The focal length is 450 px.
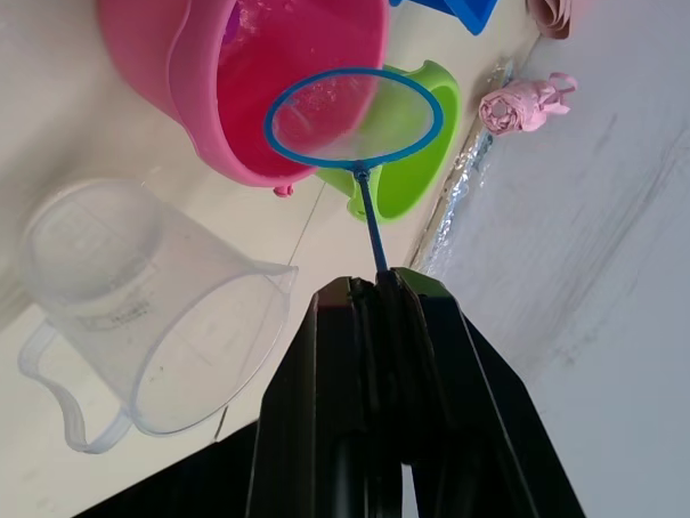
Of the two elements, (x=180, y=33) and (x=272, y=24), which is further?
(x=272, y=24)

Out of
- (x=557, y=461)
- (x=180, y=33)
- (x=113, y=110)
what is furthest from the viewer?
(x=113, y=110)

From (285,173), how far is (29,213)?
0.127m

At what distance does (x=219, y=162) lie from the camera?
0.177 meters

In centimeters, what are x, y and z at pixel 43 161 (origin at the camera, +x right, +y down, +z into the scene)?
(-14.1, -4.6, 20.7)

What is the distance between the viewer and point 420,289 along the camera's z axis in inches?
3.05

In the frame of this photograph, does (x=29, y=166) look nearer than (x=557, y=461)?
No

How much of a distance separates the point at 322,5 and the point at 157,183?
134 millimetres

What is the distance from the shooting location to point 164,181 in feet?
0.861

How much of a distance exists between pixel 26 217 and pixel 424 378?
0.225 metres

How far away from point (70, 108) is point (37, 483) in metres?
0.258

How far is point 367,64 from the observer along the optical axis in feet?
0.686

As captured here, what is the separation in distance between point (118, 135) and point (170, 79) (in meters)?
0.071

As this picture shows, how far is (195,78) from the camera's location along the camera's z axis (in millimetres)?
156

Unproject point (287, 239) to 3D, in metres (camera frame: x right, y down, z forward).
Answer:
(-0.052, -0.018, 0.406)

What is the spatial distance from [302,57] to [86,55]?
0.325ft

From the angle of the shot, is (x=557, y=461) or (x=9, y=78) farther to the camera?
(x=9, y=78)

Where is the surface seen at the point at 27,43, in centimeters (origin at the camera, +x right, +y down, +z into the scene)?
(-13.0, -8.8, 18.0)

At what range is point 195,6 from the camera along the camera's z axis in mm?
145

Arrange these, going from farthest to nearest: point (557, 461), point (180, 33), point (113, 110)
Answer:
1. point (113, 110)
2. point (180, 33)
3. point (557, 461)

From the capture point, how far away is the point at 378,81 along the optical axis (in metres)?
0.209

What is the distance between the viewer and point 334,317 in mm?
72

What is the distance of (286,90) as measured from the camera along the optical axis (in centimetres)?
19.7
